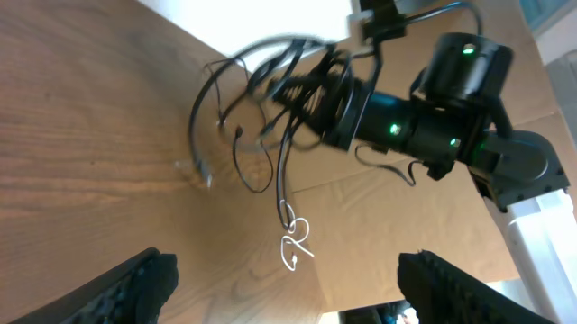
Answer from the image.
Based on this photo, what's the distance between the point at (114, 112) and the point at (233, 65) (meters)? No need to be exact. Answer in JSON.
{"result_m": 0.50}

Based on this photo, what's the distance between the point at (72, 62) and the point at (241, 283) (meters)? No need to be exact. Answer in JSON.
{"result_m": 0.44}

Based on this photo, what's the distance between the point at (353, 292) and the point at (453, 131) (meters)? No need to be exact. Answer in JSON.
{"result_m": 0.79}

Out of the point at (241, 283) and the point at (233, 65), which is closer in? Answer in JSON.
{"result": "point at (241, 283)"}

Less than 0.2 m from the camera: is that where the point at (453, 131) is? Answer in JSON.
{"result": false}

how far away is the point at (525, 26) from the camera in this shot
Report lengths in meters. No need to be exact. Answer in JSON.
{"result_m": 0.77}

